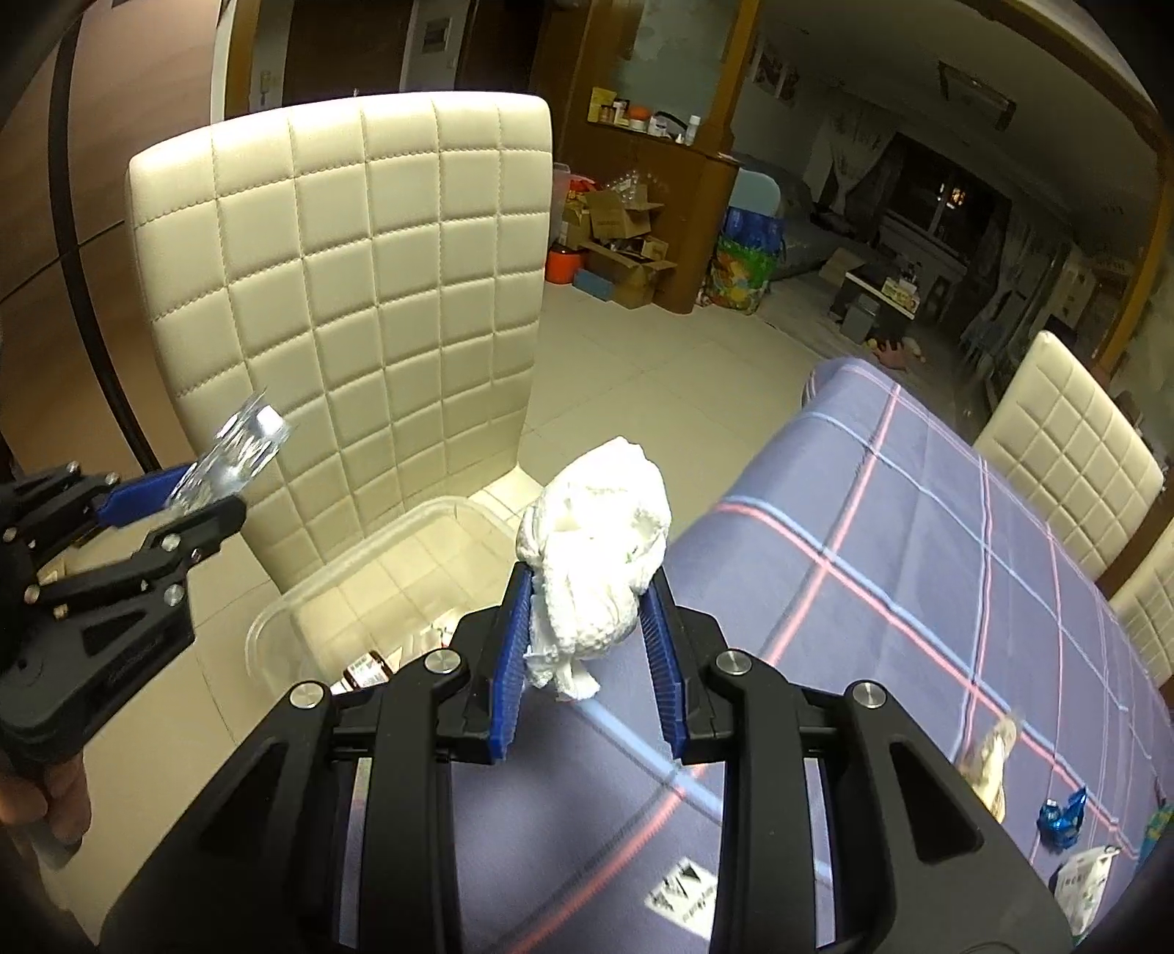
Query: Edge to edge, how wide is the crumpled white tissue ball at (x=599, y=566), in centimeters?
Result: 4
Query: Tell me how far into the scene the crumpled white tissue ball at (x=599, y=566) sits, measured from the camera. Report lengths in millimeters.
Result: 106
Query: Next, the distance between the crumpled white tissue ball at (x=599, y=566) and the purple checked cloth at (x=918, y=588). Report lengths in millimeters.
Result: 279
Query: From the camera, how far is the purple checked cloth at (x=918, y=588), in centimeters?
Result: 25
